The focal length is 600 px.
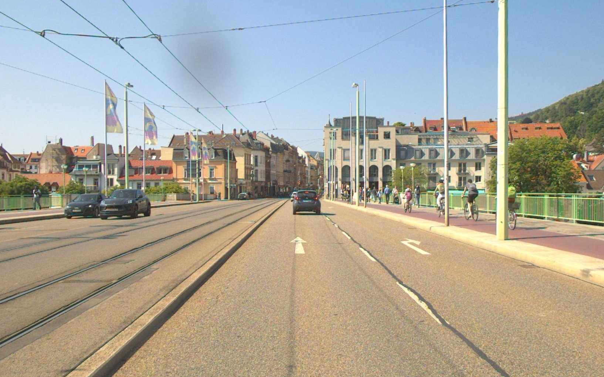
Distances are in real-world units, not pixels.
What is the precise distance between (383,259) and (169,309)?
6831 mm

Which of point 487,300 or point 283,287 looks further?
point 283,287

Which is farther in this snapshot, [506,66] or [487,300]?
[506,66]

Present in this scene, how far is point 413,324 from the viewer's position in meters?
6.78

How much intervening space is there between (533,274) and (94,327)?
309 inches

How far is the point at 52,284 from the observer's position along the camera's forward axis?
9230 millimetres

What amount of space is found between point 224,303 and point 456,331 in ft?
10.3

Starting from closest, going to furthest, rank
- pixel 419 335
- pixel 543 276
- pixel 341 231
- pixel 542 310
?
1. pixel 419 335
2. pixel 542 310
3. pixel 543 276
4. pixel 341 231

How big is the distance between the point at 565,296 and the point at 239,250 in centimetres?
818

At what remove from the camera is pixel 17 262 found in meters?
12.1

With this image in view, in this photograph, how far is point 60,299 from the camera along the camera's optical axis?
311 inches

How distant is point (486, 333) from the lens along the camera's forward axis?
6.36m

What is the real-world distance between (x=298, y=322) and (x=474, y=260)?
23.7ft

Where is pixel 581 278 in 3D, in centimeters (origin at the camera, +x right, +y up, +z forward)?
(487, -150, 1034)

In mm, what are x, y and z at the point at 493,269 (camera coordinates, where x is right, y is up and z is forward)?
(3687, -1496, 11435)

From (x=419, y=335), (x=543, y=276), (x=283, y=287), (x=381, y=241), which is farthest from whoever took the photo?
(x=381, y=241)

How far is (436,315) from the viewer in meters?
7.25

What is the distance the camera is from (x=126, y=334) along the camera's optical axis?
19.5 feet

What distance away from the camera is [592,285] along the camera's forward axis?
31.1 feet

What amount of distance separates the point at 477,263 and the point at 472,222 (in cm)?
1098

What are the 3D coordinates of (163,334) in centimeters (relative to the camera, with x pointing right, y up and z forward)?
(-144, -145, 627)

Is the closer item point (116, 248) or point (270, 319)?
point (270, 319)

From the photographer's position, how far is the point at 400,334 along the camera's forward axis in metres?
6.31
